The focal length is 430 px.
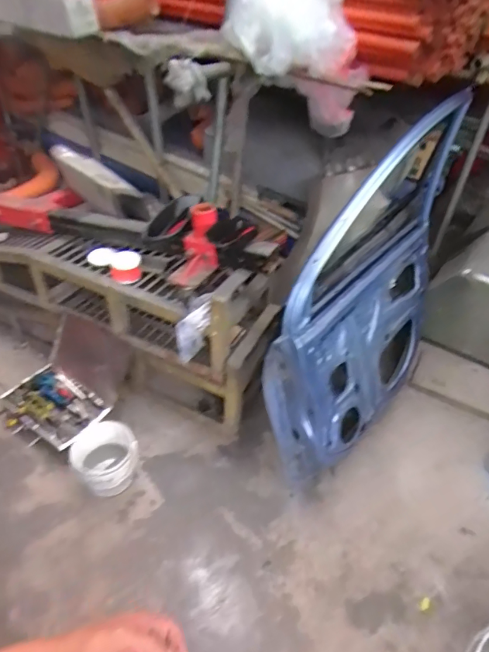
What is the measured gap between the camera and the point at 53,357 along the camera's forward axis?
1.758 metres

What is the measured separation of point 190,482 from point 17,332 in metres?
1.028

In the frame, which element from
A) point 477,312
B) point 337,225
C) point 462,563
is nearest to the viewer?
point 337,225

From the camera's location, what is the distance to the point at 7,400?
5.224 ft

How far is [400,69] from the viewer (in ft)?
4.768

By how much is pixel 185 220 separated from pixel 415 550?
1.306 meters

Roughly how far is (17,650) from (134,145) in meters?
2.217

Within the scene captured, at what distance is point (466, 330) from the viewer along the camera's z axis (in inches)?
78.48

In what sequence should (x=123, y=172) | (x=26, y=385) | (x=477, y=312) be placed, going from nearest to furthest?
(x=26, y=385), (x=477, y=312), (x=123, y=172)

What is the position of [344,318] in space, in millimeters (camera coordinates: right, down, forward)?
(310, -25, 1332)

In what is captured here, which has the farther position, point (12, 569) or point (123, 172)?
point (123, 172)

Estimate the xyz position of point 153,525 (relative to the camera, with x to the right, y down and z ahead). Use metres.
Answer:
(-0.300, 0.658, 1.413)

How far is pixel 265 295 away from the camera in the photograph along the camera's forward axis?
5.395 feet

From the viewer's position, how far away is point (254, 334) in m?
1.555

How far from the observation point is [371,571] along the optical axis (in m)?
1.307

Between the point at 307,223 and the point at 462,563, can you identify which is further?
the point at 307,223

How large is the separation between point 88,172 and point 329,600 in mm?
1643

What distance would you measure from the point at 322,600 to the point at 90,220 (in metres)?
1.489

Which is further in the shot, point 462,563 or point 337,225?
point 462,563

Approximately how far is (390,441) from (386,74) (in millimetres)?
1310

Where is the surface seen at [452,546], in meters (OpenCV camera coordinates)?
(0.674, 0.716, 1.391)

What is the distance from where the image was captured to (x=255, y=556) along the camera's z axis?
4.385ft

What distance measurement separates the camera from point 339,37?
129.4cm
